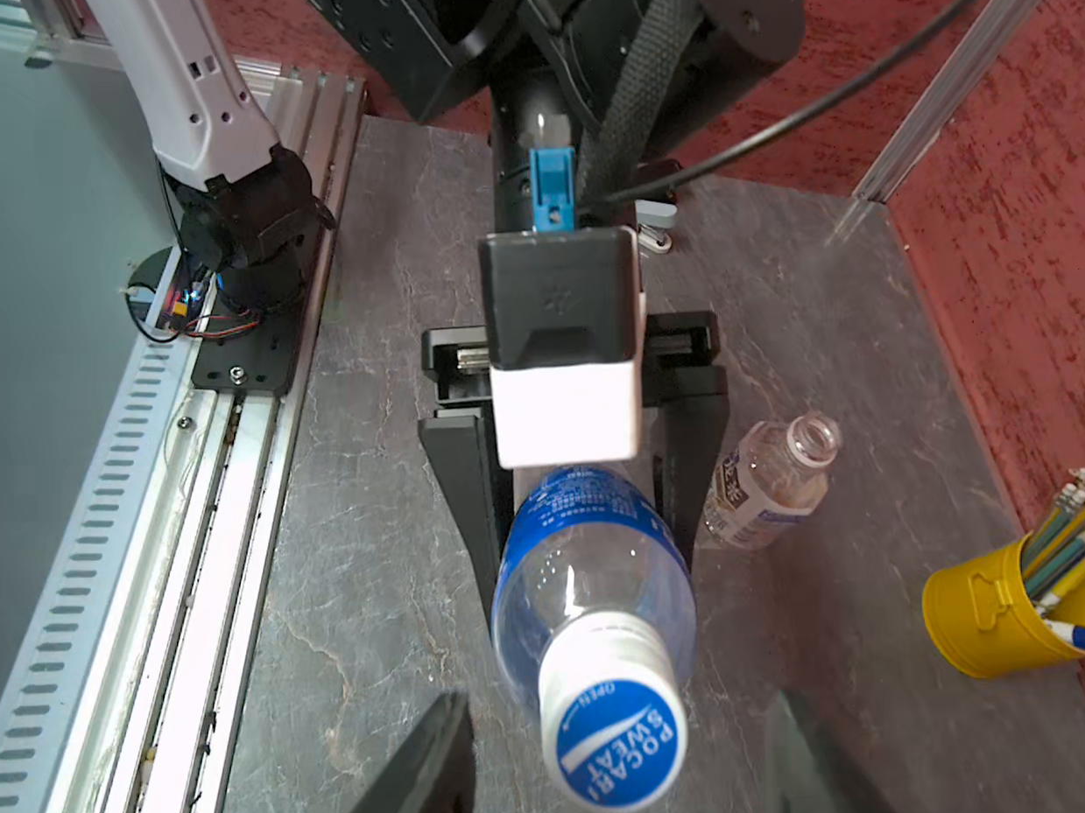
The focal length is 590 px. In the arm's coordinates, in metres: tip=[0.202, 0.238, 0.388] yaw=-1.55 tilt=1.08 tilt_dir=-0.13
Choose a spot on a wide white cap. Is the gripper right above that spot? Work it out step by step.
Wide white cap: at (615, 718)
Spot straight below the gripper: (588, 741)
Offset right in the picture: about 0.004 m
Offset up in the picture: about 0.004 m
Picture right, in the arm's axes = (cos(yaw), sin(yaw)) = (cos(-1.55), sin(-1.55)) = (0.021, -1.000)
Picture up, in the arm's axes = (-sin(yaw), cos(yaw)) = (1.000, 0.021)
Move = offset right * picture right + offset up * picture up = 0.004 * (0.021, -1.000) + 0.004 * (1.000, 0.021) = (0.004, -0.004) m
Goal = tip + move = (0.202, 0.238) + (0.004, -0.004) = (0.206, 0.234) m
Distance to move = sqrt(0.004^2 + (-0.004)^2) = 0.006 m
Lined up (within 0.02 m)? 0.006 < 0.02, so yes
